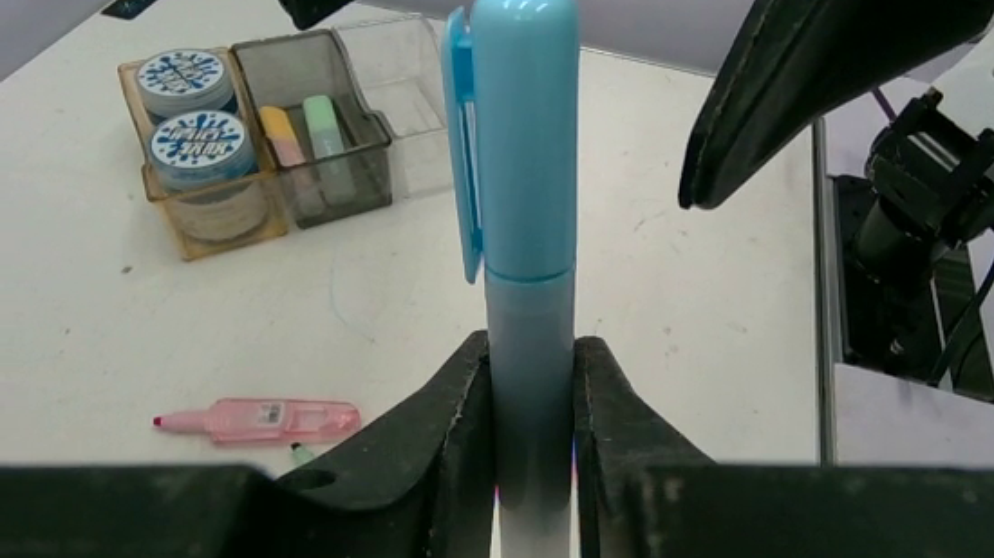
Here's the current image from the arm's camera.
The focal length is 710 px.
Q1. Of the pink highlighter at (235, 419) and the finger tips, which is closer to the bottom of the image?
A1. The pink highlighter at (235, 419)

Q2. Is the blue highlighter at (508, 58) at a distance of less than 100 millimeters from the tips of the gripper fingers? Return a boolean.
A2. True

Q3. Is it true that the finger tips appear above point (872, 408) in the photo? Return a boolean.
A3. True

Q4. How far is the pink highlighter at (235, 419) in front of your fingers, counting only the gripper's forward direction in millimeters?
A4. 110 millimeters

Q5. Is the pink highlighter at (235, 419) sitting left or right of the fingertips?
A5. Left

